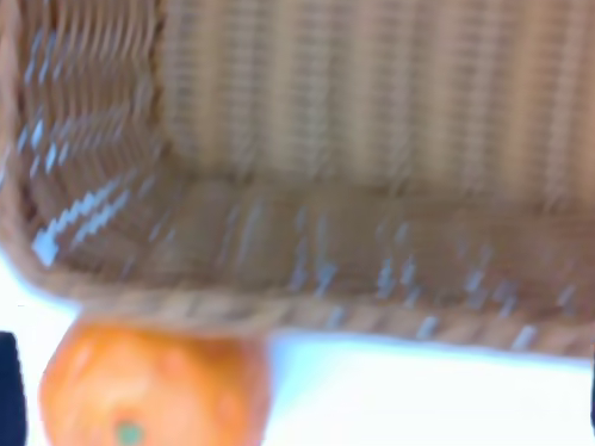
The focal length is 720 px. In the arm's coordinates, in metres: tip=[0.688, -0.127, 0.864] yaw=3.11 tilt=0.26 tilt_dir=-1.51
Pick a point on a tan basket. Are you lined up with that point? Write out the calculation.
Tan basket: at (321, 107)
Going straight down, the gripper lands at: (306, 246)
Gap right in the picture: about 0.005 m
Gap up in the picture: about 0.038 m
Picture right, in the arm's axes = (cos(yaw), sin(yaw)) = (cos(3.11), sin(3.11)) = (-1.000, 0.032)
Picture up, in the arm's axes = (-sin(yaw), cos(yaw)) = (-0.032, -1.000)
Move = gap right * picture right + gap up * picture up = 0.005 * (-1.000, 0.032) + 0.038 * (-0.032, -1.000) = (-0.006, -0.038) m
Target = tip + move = (0.688, -0.127) + (-0.006, -0.038) = (0.682, -0.165) m
Length of the move = sqrt((-0.006)^2 + (-0.038)^2) = 0.038 m
Lined up (within 0.02 m)? 0.038 >= 0.02, so no
